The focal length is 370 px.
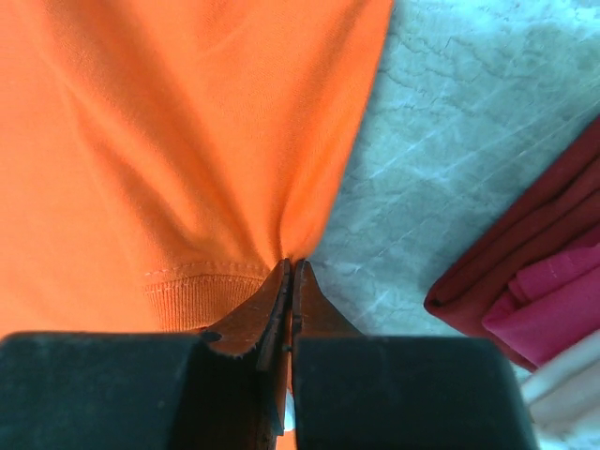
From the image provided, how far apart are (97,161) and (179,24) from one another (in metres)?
0.062

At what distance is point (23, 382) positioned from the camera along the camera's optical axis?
0.032m

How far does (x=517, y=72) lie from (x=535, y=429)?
5.12 inches

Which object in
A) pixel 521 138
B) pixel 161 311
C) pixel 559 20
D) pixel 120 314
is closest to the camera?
pixel 559 20

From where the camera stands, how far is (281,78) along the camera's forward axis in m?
0.132

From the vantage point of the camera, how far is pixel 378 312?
19.0 centimetres

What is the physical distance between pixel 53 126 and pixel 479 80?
16.5 cm

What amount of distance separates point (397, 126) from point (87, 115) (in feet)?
0.389

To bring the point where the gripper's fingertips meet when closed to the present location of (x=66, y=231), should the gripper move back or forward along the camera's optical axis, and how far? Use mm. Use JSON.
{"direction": "forward", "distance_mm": 23}

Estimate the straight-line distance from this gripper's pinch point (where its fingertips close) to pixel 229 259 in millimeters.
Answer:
31

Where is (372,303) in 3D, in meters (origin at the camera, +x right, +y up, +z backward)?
(0.033, -0.041, -0.187)

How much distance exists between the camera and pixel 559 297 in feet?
0.444

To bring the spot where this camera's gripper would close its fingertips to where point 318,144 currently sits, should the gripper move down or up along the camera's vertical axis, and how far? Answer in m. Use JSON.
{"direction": "up", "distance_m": 0.048}

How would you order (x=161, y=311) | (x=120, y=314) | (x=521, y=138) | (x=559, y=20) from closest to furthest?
(x=559, y=20) → (x=521, y=138) → (x=161, y=311) → (x=120, y=314)

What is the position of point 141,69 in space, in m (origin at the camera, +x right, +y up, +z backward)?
(-0.061, 0.057, -0.135)

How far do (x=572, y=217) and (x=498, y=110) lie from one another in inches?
1.90

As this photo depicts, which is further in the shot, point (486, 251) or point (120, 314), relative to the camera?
point (120, 314)

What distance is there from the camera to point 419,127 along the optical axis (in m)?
0.141

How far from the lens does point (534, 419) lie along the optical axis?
138mm

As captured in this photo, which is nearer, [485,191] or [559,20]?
[559,20]

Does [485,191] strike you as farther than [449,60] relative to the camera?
Yes

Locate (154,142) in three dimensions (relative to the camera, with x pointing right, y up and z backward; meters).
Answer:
(-0.059, 0.031, -0.142)

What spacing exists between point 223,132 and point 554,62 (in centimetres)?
12.2

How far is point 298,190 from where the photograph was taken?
5.80 inches

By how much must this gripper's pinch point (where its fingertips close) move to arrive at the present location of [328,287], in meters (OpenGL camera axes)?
(0.016, -0.013, -0.033)

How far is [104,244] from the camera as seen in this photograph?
174mm

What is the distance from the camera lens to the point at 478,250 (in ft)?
0.535
